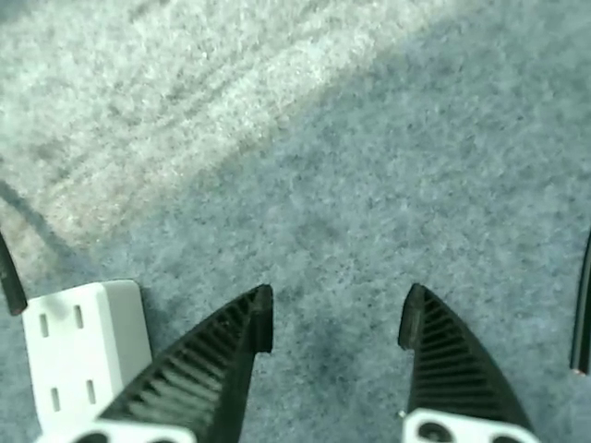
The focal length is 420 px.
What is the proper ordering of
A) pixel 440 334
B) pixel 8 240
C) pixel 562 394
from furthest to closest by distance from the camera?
pixel 8 240
pixel 562 394
pixel 440 334

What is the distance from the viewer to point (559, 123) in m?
0.130

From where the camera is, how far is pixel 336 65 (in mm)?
138

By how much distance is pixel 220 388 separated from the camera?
83mm

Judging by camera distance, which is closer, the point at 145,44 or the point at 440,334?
the point at 440,334

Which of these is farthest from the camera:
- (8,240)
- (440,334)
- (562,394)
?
(8,240)

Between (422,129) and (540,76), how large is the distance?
4.0cm

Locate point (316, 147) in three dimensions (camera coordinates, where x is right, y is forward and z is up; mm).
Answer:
(3, 137, 25)

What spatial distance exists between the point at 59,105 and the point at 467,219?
0.144m

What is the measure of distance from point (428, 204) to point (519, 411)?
0.218ft

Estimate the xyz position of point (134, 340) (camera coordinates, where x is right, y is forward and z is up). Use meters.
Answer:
(-0.054, 0.130, -0.037)

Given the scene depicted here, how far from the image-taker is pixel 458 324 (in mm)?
106

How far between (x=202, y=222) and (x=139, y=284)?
0.098ft

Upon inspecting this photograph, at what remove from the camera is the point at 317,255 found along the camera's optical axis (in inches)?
5.31

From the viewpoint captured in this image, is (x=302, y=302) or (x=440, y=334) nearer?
(x=440, y=334)

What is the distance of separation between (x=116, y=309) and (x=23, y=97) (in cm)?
8.7

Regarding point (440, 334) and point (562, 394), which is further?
point (562, 394)

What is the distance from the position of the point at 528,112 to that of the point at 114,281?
141 mm

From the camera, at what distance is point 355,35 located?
138 mm

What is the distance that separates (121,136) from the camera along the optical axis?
144 millimetres

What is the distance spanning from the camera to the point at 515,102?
13.2cm

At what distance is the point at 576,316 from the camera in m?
0.126

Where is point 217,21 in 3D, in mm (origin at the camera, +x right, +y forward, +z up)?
(-31, 143, 68)
